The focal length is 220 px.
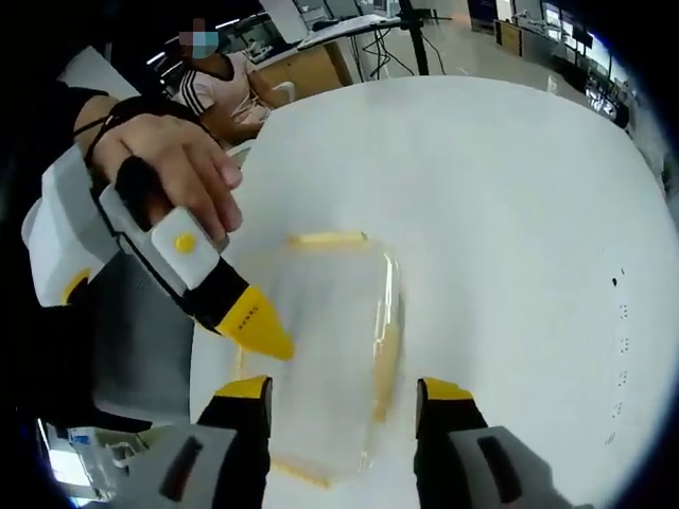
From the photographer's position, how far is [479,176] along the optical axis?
0.730 ft

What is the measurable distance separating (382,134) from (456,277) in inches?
9.60

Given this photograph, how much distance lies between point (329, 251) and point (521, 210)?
0.237 metres

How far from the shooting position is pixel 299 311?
9.21 inches

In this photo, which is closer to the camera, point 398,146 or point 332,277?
point 332,277

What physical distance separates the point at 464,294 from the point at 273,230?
0.796ft

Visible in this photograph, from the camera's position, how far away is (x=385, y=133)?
29.4cm

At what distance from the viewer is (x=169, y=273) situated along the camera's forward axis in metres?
0.074

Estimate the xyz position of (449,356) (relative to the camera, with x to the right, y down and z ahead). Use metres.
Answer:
(0.098, 0.078, 0.173)

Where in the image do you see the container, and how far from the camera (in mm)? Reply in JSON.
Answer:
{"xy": [329, 339], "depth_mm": 213}

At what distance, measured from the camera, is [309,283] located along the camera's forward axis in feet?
0.794

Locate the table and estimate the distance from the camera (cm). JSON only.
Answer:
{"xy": [509, 191], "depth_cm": 20.3}

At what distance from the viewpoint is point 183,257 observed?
7.2cm

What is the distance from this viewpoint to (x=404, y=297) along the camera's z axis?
0.205 m

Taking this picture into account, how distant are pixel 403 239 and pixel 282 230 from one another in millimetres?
153

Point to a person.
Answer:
(223, 80)

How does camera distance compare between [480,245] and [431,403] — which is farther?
[480,245]

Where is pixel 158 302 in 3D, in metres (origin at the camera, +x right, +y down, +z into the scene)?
(-0.281, 0.051, 0.258)

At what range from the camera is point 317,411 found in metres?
0.189

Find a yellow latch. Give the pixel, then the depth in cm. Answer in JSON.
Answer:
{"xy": [387, 361], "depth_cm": 18.5}

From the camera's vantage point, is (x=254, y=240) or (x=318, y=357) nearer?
(x=318, y=357)
